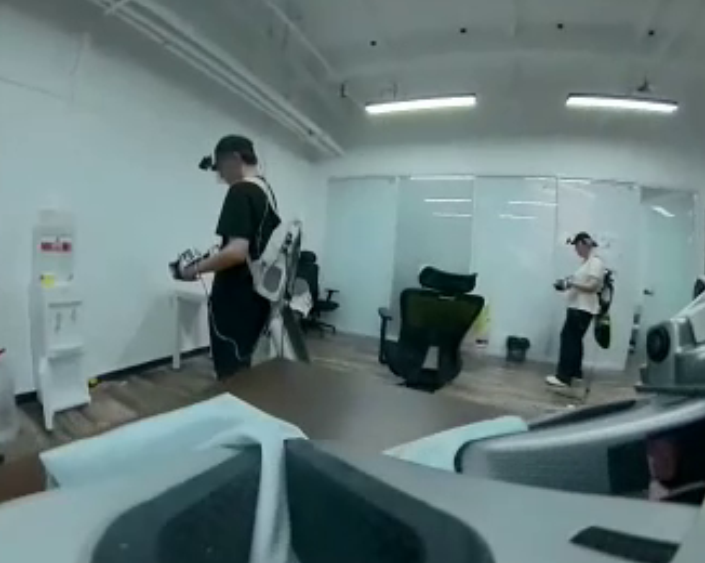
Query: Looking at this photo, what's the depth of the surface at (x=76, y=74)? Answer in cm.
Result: 151.7
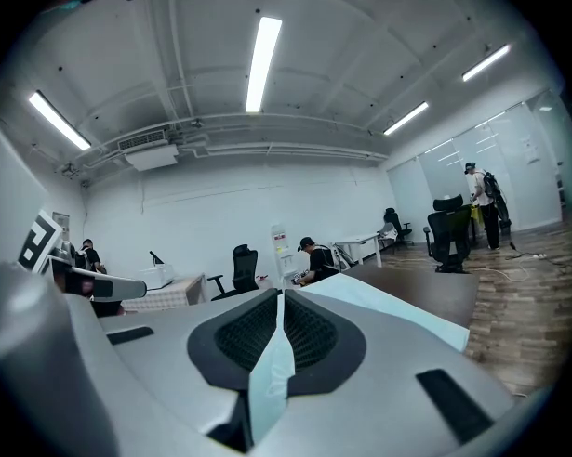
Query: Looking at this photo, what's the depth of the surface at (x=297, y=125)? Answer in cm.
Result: 254.2
